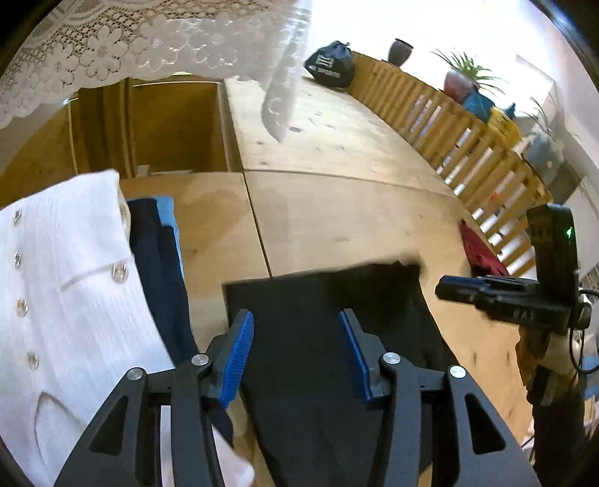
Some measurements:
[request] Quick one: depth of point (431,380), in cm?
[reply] 6.2 centimeters
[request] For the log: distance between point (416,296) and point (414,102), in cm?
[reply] 88.0 centimeters
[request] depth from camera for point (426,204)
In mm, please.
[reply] 489 millimeters
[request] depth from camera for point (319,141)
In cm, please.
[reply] 49.6 centimeters
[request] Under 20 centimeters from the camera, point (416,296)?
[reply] no
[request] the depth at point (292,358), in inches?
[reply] 7.8 inches
